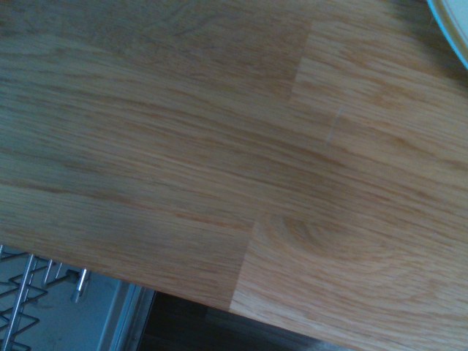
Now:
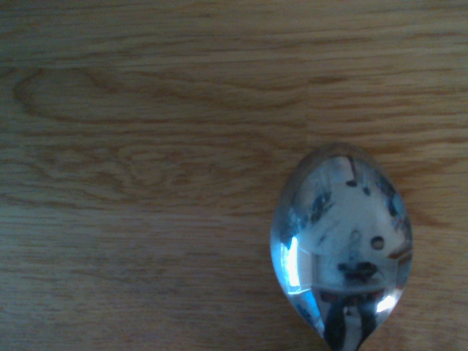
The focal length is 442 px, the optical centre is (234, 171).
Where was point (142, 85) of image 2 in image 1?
out of view
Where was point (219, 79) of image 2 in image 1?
out of view
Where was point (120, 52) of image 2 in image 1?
out of view
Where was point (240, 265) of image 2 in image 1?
out of view
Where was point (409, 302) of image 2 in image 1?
out of view
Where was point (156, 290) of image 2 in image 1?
out of view
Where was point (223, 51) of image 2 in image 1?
out of view
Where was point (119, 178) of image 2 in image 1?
out of view
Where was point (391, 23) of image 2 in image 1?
out of view
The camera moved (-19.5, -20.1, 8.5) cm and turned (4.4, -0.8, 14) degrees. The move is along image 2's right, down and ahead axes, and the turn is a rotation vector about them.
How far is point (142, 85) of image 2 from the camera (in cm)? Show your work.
In image 1: out of view, so can't triangulate
Depth: about 17.2 cm
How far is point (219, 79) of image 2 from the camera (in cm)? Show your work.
In image 1: out of view, so can't triangulate
Depth: about 17.1 cm
